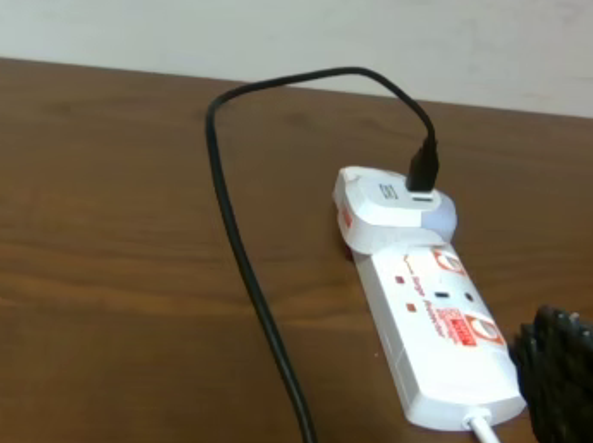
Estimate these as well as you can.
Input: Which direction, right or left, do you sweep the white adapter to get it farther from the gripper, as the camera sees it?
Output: right
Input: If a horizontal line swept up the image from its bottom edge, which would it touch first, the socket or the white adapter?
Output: the socket
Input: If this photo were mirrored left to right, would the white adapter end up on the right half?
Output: no
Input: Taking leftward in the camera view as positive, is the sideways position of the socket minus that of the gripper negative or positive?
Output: negative
